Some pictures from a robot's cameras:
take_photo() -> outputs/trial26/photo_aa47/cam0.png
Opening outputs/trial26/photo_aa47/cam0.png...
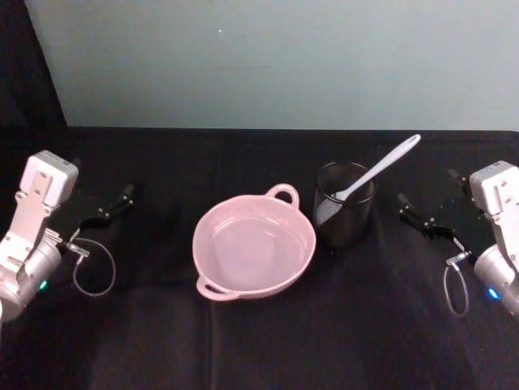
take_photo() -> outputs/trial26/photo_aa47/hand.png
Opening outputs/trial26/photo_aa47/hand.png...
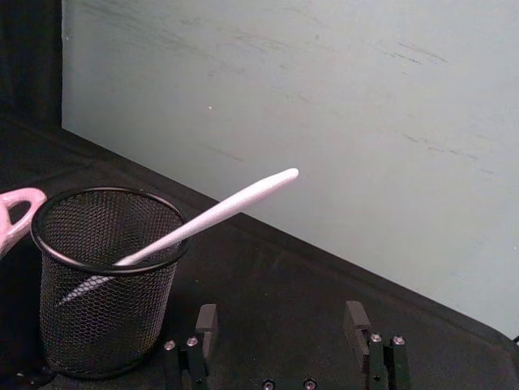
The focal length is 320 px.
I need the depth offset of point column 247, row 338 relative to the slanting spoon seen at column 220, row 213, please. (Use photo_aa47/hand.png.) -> 10.2 cm
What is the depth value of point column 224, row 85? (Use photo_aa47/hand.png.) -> 71.2 cm
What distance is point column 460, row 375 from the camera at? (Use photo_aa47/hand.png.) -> 31.6 cm
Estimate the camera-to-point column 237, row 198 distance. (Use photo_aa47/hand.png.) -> 16.7 cm
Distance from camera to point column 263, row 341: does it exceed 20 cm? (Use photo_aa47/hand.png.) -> Yes
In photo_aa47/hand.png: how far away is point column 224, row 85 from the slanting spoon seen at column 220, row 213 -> 59.8 cm
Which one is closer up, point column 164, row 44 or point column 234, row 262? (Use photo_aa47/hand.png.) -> Point column 234, row 262
